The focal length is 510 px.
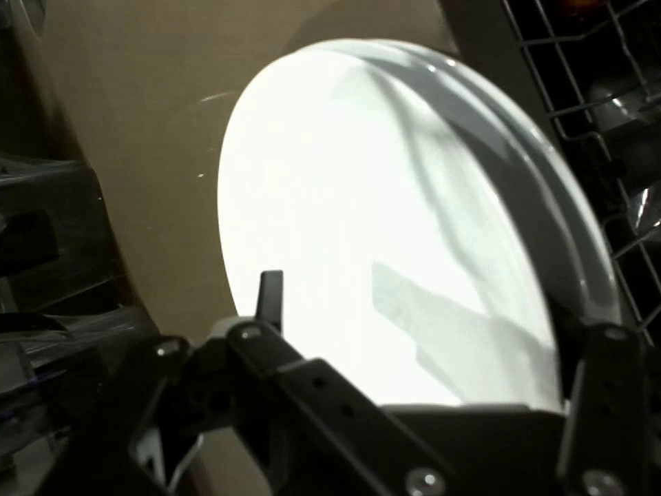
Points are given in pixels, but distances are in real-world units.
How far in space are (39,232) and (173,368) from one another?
20.46 inches

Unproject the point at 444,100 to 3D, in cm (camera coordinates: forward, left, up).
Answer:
(14.4, -3.2, 4.1)

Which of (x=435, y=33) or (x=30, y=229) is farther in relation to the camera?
(x=30, y=229)

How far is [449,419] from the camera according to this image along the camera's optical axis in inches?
3.75

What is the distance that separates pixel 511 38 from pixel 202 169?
0.238 metres

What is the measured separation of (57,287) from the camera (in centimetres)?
55.9

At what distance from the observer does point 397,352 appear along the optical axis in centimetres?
20.8

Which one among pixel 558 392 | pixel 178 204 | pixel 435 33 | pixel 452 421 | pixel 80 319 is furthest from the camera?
pixel 80 319

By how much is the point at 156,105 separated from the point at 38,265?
26.8 cm

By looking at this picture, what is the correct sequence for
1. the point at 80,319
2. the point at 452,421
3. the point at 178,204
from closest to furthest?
1. the point at 452,421
2. the point at 178,204
3. the point at 80,319

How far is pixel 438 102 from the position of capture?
14.4 cm

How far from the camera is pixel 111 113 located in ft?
1.580

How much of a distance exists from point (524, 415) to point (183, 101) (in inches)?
13.11

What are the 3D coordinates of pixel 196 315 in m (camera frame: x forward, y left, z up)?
(0.456, 0.123, -0.061)

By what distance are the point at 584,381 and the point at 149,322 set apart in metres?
0.514

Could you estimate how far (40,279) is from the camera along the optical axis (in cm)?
54.7

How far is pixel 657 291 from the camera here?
1.396 feet

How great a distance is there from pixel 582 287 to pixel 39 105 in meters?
0.727

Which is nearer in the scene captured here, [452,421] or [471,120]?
[452,421]

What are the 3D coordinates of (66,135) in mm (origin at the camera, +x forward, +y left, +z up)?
(608, 326, 139)

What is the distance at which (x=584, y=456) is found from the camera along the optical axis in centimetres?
7.6

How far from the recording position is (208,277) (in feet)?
1.363

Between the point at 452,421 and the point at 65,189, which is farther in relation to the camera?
the point at 65,189
